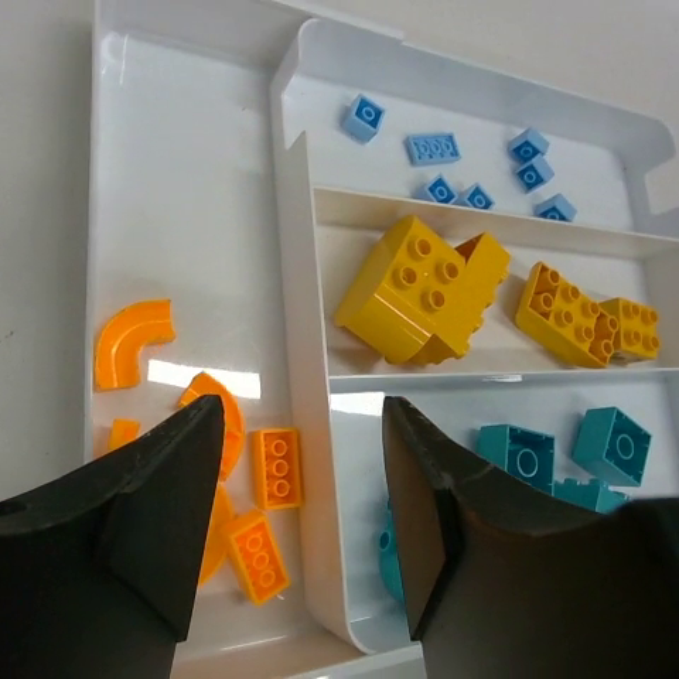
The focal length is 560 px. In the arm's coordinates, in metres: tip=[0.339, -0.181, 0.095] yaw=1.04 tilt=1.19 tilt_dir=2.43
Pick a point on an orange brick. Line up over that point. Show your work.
Orange brick: pixel (276, 446)
Where the gripper would land: (234, 435)
Error right in the image ≈ 0.019 m
Error up in the image ≈ -0.004 m
Image right, in the arm's axes = (cos(yaw), sin(yaw)) = (cos(1.04), sin(1.04)) = (0.506, 0.862)
Image up, in the arm's axes = (-sin(yaw), cos(yaw)) = (-0.862, 0.506)
Move = error right · image right + error up · image up = 0.019 · (0.506, 0.862) + (-0.004) · (-0.862, 0.506) = (0.013, 0.014) m
New position = tip + move = (0.339, -0.181) + (0.013, 0.014) = (0.352, -0.167) m
Length of the move = √(0.013² + 0.014²) = 0.019 m
Lined up already (within 0.02 m)? 0.019 < 0.02, so yes
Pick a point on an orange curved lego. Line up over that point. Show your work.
Orange curved lego: pixel (140, 324)
Where the gripper would land: (234, 435)
Error right in the image ≈ -0.039 m
Error up in the image ≈ 0.040 m
Image right, in the arm's axes = (cos(yaw), sin(yaw)) = (cos(1.04), sin(1.04)) = (0.506, 0.862)
Image up, in the arm's axes = (-sin(yaw), cos(yaw)) = (-0.862, 0.506)
Move = error right · image right + error up · image up = -0.039 · (0.506, 0.862) + 0.040 · (-0.862, 0.506) = (-0.054, -0.013) m
New position = tip + move = (0.339, -0.181) + (-0.054, -0.013) = (0.285, -0.194) m
Length of the move = √((-0.054)² + (-0.013)²) = 0.056 m
Lined up already (within 0.02 m)? 0.056 ≥ 0.02, so no
